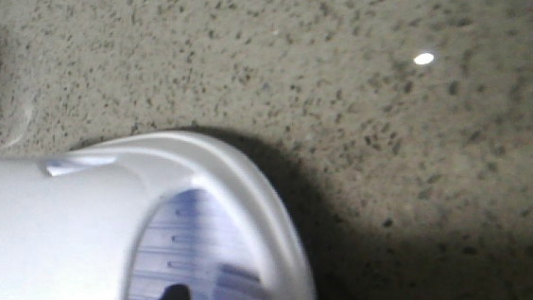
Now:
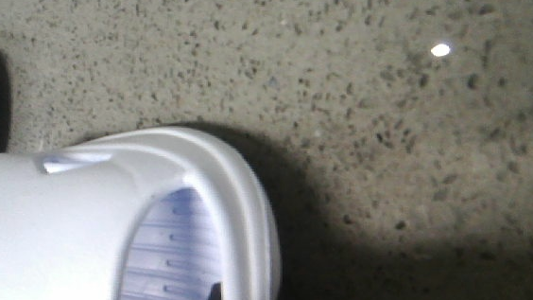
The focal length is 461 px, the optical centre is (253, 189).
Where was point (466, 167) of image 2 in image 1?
[449, 167]
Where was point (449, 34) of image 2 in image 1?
[431, 44]
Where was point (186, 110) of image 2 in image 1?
[181, 115]
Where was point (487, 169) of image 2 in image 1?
[468, 169]
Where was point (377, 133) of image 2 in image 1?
[365, 136]
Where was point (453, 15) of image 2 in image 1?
[434, 27]
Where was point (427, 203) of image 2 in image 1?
[413, 202]
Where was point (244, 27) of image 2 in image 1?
[237, 37]
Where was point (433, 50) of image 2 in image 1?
[416, 59]
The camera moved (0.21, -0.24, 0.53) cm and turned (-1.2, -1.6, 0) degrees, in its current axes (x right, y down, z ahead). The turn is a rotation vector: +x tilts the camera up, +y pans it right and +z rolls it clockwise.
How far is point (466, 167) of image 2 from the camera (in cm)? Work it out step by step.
Match in image 1: (449, 167)
Lens distortion: small
Without the rotation = (449, 167) rotated by (1.2, 1.6, 0) degrees = (465, 157)
Shift in y = 157 − 167 = -10 px
Pixels from centre = 157 − 189 = -32 px
Depth = (focal length × move down − pixels from centre × move ahead) ÷ shift = (461 × (-0.24) − (-32) × 0.53) ÷ (-10) = (-110.64 − (-16.96)) ÷ (-10) = -93.68 ÷ (-10) = 9.4 cm
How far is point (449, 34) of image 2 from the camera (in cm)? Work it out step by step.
Match in image 1: (431, 44)
Lens distortion: small
Without the rotation = (431, 44) rotated by (1.2, 1.6, 0) degrees = (447, 32)
Shift in x = 447 − 449 = -2 px, too small to triangulate
Depth by eye ≈ 10.5 cm
